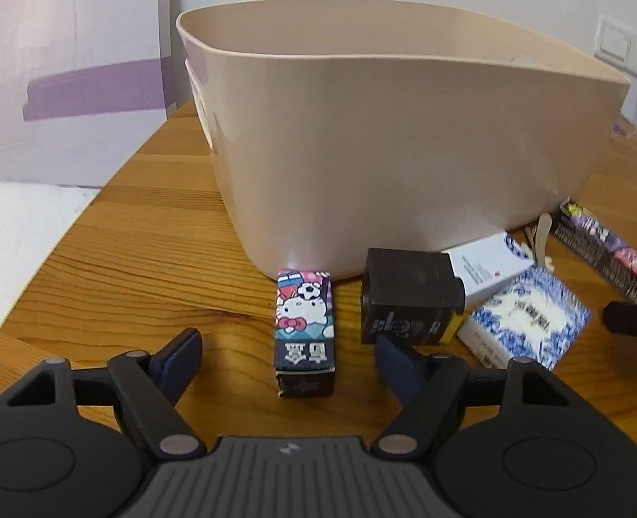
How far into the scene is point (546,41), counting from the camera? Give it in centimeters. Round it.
Roughly 25 cm
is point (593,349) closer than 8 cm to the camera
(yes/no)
No
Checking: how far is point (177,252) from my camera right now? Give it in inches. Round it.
Roughly 8 in
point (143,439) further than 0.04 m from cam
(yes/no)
Yes
